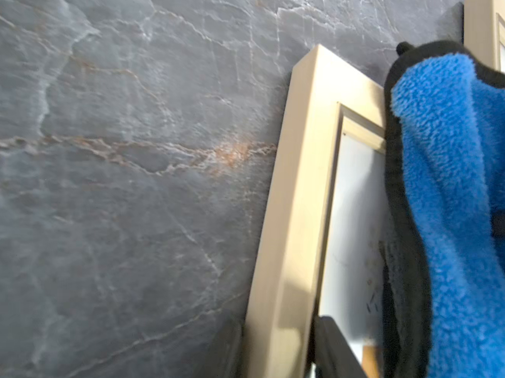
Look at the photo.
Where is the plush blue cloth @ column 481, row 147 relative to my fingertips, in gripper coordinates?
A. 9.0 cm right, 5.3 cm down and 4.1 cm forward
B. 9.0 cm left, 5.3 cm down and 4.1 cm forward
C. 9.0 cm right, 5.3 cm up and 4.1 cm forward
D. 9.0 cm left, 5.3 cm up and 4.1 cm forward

C.

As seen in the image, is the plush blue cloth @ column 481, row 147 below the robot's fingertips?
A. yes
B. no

B.

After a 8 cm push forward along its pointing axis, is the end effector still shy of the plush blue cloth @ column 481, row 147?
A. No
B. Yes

A.

